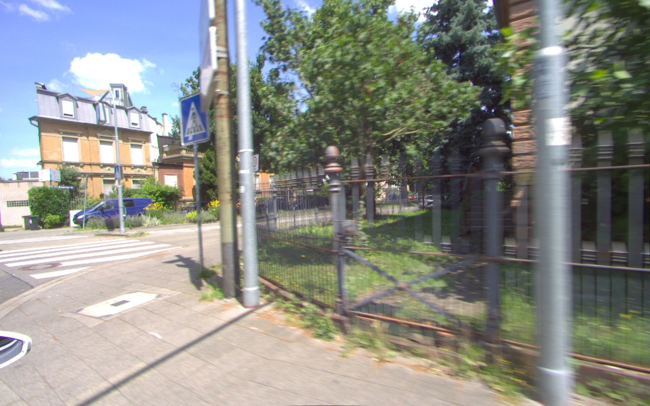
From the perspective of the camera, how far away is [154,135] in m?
36.4

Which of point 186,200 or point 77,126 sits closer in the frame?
point 77,126

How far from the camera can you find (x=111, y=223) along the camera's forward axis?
61.0 feet

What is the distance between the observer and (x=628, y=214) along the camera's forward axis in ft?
13.2

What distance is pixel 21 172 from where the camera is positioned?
46.3 metres

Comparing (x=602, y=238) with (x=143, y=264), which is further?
(x=143, y=264)

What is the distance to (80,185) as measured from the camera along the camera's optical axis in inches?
1019

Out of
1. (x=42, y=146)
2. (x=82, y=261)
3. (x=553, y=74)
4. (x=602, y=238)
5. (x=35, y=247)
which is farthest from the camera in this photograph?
(x=42, y=146)

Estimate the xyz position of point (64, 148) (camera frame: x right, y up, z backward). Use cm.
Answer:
(-2067, 461, -2634)

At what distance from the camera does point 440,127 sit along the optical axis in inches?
216

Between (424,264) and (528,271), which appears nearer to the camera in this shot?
(528,271)

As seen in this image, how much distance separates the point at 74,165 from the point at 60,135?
7.66ft

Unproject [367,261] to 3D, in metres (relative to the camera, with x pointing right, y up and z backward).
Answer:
(0.66, -0.78, -5.21)

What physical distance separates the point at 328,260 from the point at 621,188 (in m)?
4.04

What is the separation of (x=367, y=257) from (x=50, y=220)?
25.3 meters

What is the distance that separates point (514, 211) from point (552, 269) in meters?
5.39

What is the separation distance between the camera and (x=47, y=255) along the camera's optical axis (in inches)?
357

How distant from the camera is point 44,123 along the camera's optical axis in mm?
25308

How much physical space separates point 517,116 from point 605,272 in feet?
8.60

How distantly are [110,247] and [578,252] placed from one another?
1183 cm

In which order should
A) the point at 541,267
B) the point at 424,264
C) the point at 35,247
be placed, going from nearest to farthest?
the point at 541,267 < the point at 424,264 < the point at 35,247

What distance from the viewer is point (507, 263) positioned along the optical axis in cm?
492

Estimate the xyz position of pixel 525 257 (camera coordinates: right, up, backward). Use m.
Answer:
(3.25, -0.76, -5.38)
